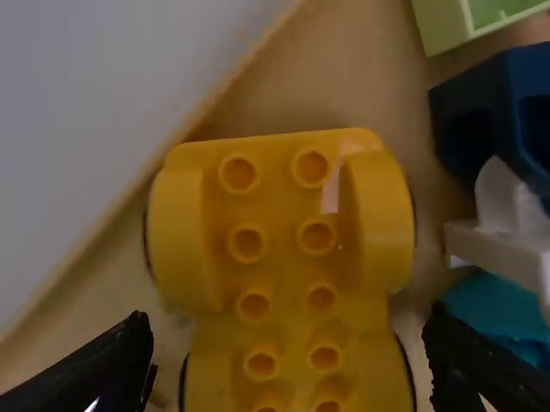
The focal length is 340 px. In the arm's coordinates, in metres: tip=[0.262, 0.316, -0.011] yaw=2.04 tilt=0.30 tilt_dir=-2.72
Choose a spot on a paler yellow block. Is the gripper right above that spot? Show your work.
Paler yellow block: at (281, 233)
Spot straight below the gripper: (284, 330)
Error right in the picture ≈ -0.001 m
Error up in the picture ≈ 0.032 m
Picture right, in the arm's axes = (cos(yaw), sin(yaw)) = (cos(2.04), sin(2.04)) = (-0.452, 0.892)
Picture up, in the arm's axes = (-sin(yaw), cos(yaw)) = (-0.892, -0.452)
Move = error right × picture right + error up × picture up = -0.001 × (-0.452, 0.892) + 0.032 × (-0.892, -0.452) = (-0.028, -0.015) m
Goal = tip + move = (0.262, 0.316) + (-0.028, -0.015) = (0.234, 0.301) m
Length of the move = √((-0.028)² + (-0.015)²) = 0.032 m
Lined up (within 0.02 m)? 0.032 ≥ 0.02, so no
